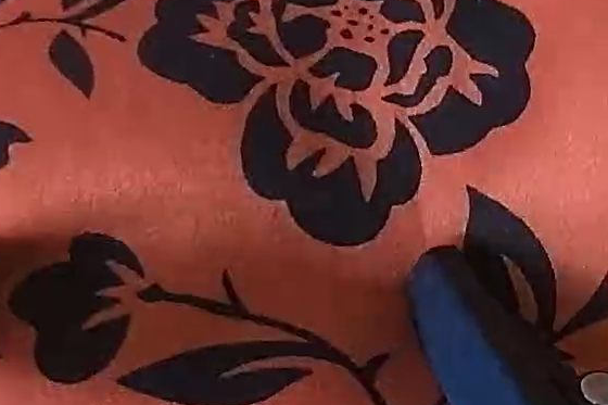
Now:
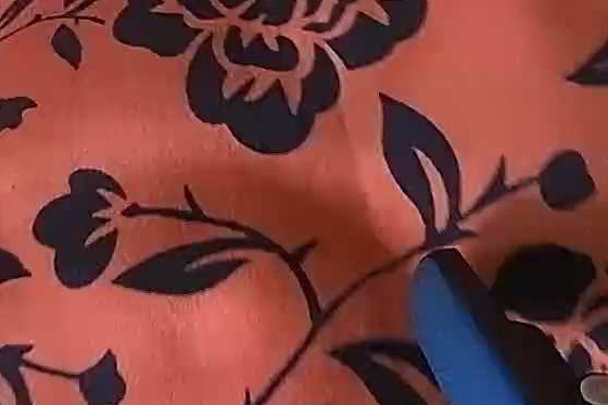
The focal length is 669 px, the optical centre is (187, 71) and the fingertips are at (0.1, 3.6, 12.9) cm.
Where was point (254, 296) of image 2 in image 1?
out of view
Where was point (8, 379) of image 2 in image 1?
out of view
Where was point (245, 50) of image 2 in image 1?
[315, 113]
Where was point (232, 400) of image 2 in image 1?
out of view
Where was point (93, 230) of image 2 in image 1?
[96, 312]
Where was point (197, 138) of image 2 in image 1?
[246, 213]
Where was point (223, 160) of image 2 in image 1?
[276, 245]
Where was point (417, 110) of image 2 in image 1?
[509, 209]
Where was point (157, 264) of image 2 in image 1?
[183, 365]
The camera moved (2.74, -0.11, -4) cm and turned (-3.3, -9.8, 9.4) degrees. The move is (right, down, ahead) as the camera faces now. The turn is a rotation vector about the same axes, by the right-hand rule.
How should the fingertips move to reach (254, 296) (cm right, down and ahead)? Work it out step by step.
Match in image 1: out of view, so can't triangulate
Estimated depth: about 12.3 cm
Right of the camera: about 1.3 cm
Down from the camera: about 4.3 cm
Offset = (right, down, depth) - fingertips = (1.3, 4.3, 12.3) - (0.1, 3.6, 12.9) = (1.2, 0.7, -0.6) cm
Between the fingers? yes
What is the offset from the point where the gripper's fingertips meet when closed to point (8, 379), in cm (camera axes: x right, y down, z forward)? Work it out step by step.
Match in image 1: out of view, so can't triangulate
Estimated depth: about 13.6 cm
Right of the camera: about -4.1 cm
Down from the camera: about 7.0 cm
Offset = (right, down, depth) - fingertips = (-4.1, 7.0, 13.6) - (0.1, 3.6, 12.9) = (-4.2, 3.4, 0.7) cm
Between the fingers? no
